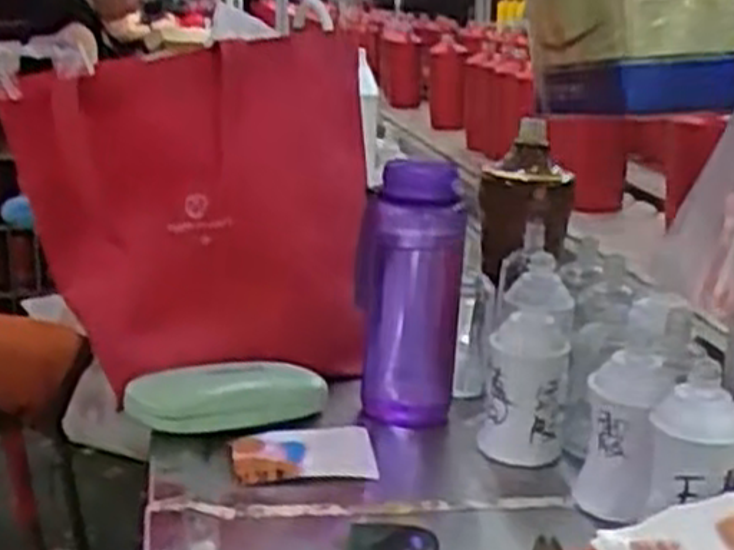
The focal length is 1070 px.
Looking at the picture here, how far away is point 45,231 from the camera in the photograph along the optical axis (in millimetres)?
857

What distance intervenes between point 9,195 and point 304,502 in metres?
1.911

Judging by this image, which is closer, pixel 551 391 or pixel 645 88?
pixel 645 88

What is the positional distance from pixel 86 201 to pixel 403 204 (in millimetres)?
232

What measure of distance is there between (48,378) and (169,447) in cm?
78.2

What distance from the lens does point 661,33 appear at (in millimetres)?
563

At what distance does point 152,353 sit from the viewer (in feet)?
2.606

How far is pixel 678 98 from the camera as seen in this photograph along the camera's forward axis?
1.881ft

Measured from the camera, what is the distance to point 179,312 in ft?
2.619

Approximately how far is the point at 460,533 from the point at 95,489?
1.503 m

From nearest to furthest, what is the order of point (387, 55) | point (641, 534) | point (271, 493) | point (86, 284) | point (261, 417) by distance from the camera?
point (641, 534) → point (271, 493) → point (261, 417) → point (86, 284) → point (387, 55)

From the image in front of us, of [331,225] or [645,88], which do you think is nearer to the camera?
[645,88]

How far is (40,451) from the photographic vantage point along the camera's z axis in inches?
68.75

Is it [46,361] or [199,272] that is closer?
[199,272]

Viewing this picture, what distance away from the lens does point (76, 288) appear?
84.5 centimetres

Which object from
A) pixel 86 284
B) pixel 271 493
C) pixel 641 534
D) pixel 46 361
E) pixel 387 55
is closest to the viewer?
pixel 641 534

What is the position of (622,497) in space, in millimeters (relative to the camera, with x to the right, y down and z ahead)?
(158, 138, 669)

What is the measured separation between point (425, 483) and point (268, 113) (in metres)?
0.297

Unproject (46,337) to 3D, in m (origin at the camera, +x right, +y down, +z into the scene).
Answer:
(-0.447, 0.087, 1.488)

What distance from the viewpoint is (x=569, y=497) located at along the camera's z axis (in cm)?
69.6

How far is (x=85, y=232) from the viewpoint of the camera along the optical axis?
800mm

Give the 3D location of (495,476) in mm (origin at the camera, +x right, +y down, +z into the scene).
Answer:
(89, 139, 745)

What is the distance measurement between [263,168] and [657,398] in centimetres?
33.2
